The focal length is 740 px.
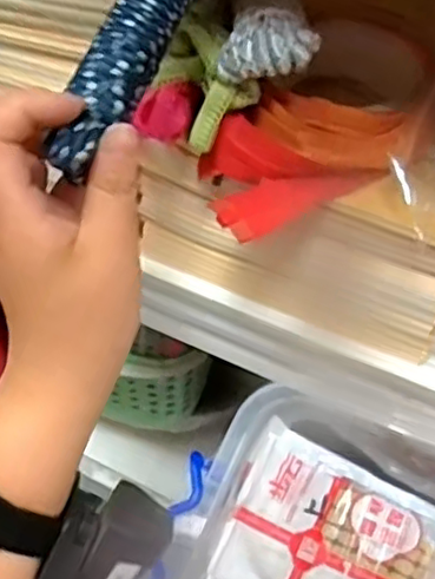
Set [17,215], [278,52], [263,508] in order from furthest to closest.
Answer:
[263,508] > [278,52] > [17,215]

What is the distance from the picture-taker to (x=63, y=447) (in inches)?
12.37

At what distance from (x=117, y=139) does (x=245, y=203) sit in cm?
9.7

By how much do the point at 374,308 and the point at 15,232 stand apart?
227 millimetres

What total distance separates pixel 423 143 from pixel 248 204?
9.1 cm

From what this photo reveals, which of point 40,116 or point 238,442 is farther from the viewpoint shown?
point 238,442

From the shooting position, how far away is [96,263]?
295mm

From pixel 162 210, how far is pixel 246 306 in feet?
0.26

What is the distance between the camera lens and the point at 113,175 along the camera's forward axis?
0.30 metres

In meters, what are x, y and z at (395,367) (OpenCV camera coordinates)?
(0.106, 0.047, 0.450)

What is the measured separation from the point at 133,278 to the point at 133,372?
0.41 meters

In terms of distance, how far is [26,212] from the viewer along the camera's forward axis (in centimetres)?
27.7

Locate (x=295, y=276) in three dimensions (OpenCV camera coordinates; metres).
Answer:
(0.045, -0.008, 0.439)

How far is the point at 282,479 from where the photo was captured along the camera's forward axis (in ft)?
1.58

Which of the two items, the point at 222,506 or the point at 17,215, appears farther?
the point at 222,506

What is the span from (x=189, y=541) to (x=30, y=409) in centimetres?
18.0

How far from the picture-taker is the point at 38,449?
307 millimetres

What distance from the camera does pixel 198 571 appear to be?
441 mm

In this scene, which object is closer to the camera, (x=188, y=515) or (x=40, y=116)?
(x=40, y=116)

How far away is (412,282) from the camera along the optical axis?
0.40 m

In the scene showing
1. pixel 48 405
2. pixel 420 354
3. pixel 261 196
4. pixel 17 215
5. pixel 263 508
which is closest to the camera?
pixel 17 215

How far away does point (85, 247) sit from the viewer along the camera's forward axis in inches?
11.56

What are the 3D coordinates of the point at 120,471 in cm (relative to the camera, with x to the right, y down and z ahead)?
(-11.6, 21.7, 87.1)
